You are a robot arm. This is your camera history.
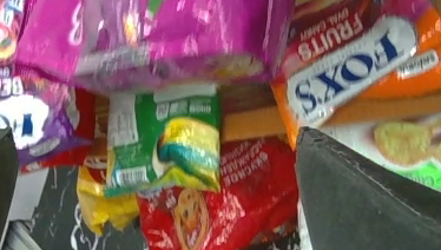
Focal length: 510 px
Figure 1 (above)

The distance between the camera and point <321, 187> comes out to thirteen centimetres.
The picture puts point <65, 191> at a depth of seventy-nine centimetres.
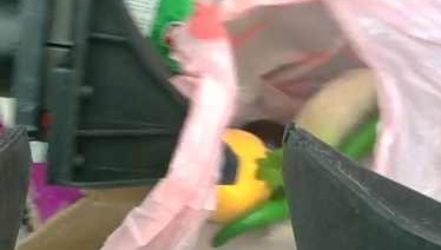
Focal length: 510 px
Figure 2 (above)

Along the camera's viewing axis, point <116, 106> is twenty-one centimetres out.
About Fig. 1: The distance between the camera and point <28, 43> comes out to twenty-six centimetres.
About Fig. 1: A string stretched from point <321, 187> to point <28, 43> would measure nineteen centimetres.
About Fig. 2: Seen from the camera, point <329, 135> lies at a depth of forty-three centimetres.
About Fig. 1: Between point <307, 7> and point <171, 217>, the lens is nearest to point <307, 7>.
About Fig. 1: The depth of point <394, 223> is nine centimetres.
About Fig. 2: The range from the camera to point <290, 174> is fifteen centimetres.
